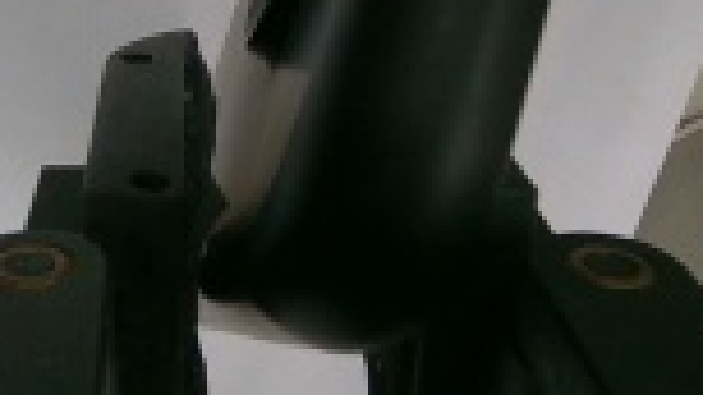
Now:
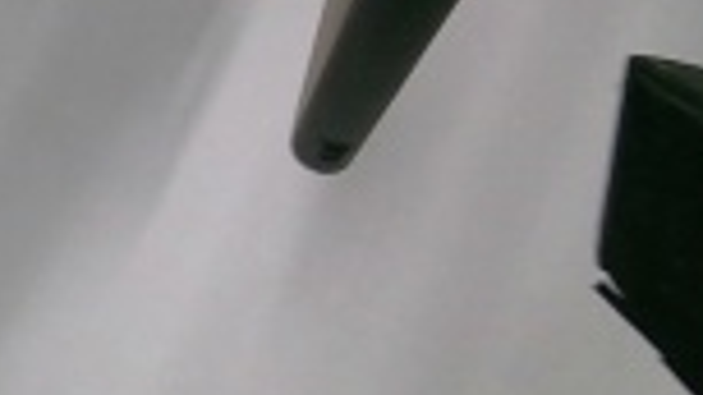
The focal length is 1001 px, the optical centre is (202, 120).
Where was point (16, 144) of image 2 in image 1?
out of view
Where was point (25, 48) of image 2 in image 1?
out of view
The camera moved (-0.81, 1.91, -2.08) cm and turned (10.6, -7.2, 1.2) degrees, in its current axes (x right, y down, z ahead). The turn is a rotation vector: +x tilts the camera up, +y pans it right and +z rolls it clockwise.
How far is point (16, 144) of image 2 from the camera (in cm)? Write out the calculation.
Match in image 1: out of view, so can't triangulate
Estimated depth ≈ 23.3 cm
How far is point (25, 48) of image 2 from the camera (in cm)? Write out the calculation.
Match in image 1: out of view, so can't triangulate
Estimated depth ≈ 23.9 cm
